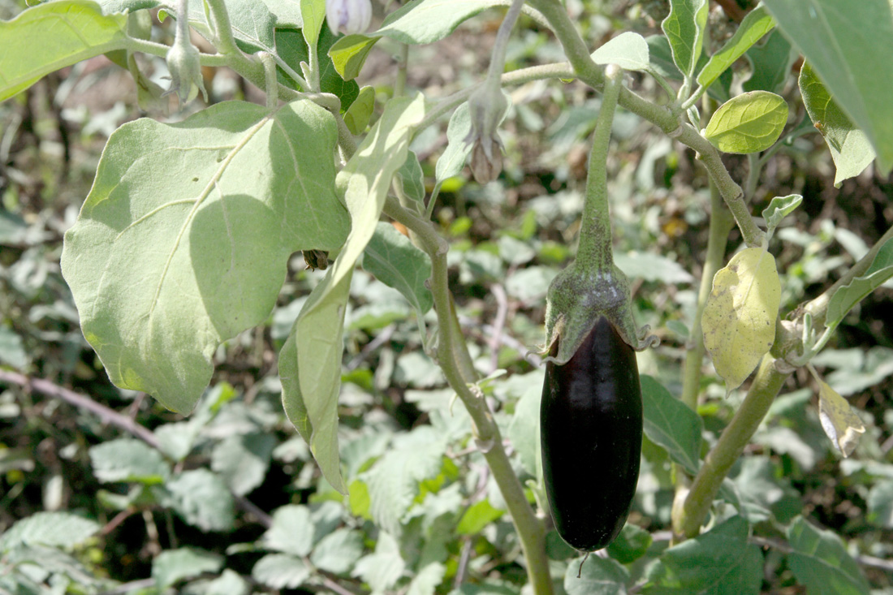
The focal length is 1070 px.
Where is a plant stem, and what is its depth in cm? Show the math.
Location: (597, 187)
Edge pixels: (592, 273), (610, 69)
Span in the image = √((610 - 592)² + (273 - 69)²) = 205 px
True span ≈ 9.2 cm
Distance from the camera = focal length × true span / span in the image = 1070 × 9.2 / 205 = 48.0 cm
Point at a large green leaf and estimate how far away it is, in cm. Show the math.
Location: (333, 289)
Edge pixels: (325, 476), (392, 101)
Span in the image = √((392 - 325)² + (476 - 101)²) = 381 px
True span ≈ 15.6 cm
Distance from the camera = focal length × true span / span in the image = 1070 × 15.6 / 381 = 43.8 cm
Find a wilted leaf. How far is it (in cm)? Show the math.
Location: (742, 313)
Edge pixels: (728, 389), (755, 247)
Span in the image = √((755 - 728)² + (389 - 247)²) = 145 px
True span ≈ 7.0 cm
Distance from the camera = focal length × true span / span in the image = 1070 × 7.0 / 145 = 51.7 cm
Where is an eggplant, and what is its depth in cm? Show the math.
Location: (592, 437)
Edge pixels: (585, 550), (601, 316)
Span in the image = √((601 - 585)² + (550 - 316)²) = 235 px
True span ≈ 11.3 cm
Distance from the camera = focal length × true span / span in the image = 1070 × 11.3 / 235 = 51.5 cm
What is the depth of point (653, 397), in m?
0.691
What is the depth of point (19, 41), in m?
0.455
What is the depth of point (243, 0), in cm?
57.1
